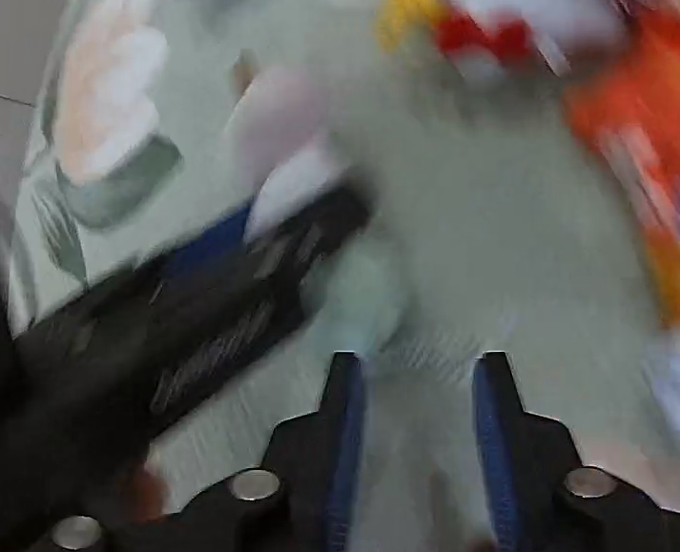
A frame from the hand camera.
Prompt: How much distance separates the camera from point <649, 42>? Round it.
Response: about 6 inches

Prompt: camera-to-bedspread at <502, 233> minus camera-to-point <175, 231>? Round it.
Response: about -4 inches

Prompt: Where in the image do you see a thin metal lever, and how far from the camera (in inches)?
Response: not in frame

